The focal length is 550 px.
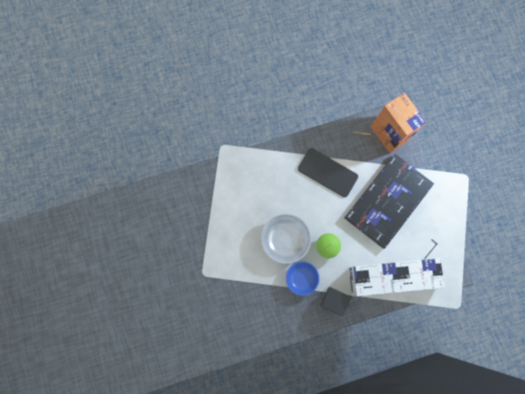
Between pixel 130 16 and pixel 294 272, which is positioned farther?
pixel 130 16

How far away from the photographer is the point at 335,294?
137.0 cm

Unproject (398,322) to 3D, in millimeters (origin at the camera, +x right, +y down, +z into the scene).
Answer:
(496, 457, 1997)

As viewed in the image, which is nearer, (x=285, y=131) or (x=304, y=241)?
(x=304, y=241)

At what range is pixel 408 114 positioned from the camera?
1324 millimetres

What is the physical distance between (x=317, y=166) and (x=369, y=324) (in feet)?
2.62

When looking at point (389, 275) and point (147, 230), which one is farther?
point (147, 230)

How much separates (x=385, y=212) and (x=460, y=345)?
847 mm

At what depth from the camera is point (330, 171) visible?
146.3cm

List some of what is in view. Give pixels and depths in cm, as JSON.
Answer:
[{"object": "box", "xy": [397, 122], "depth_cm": 132.0}, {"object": "block", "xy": [335, 301], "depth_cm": 136.7}]

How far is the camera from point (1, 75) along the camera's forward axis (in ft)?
7.07

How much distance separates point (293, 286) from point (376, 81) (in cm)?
108.7

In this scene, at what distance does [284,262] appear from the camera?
4.570 feet

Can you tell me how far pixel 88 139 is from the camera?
2111mm

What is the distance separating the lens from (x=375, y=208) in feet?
4.69

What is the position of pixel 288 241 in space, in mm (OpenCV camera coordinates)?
(68, 117, 1432)

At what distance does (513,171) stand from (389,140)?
0.92 metres

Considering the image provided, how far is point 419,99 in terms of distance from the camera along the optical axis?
215.0 centimetres
